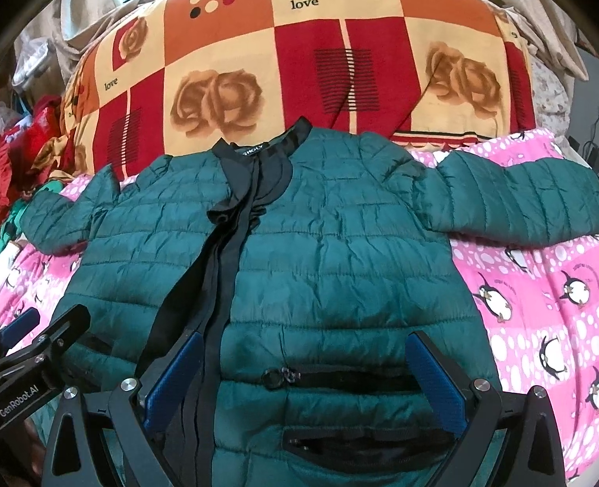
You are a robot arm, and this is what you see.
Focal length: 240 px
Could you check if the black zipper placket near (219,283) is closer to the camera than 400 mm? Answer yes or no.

yes

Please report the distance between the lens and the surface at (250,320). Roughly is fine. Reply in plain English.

Judging by eye, the surface at (250,320) is 165 mm from the camera.

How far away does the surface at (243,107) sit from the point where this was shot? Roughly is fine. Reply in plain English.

The range from the camera to the surface at (243,107) is 396 mm.

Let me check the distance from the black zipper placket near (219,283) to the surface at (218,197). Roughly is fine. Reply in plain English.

In the real scene, the black zipper placket near (219,283) and the surface at (218,197) are separated by 133 mm, point to point.

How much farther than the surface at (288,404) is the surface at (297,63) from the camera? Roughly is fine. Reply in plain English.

The difference in camera distance, the surface at (297,63) minus the surface at (288,404), is 235 mm.

